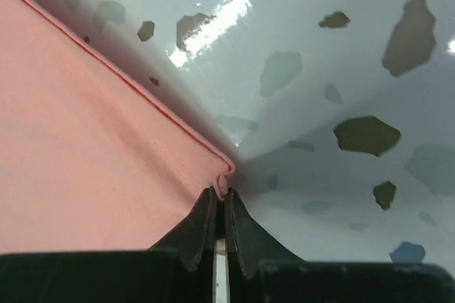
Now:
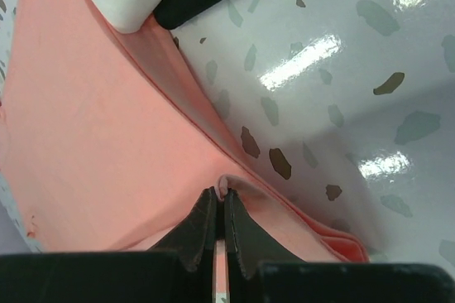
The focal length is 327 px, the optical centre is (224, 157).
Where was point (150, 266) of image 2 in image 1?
on the gripper
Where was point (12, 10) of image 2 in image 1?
out of view
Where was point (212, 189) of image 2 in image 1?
on the gripper
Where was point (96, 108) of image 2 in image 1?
out of view
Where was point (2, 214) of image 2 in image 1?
out of view
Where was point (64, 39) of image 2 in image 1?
out of view
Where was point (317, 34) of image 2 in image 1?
out of view
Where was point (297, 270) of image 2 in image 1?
on the gripper
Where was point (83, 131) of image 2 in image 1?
out of view
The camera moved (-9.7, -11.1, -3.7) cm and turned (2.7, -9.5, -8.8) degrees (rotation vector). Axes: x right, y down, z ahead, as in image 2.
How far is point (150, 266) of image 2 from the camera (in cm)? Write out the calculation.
In image 1: it moves with the camera, so can't triangulate
Depth ≈ 3.3 cm
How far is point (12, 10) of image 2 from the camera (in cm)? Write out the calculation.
In image 1: out of view, so can't triangulate
Depth ≈ 32.8 cm
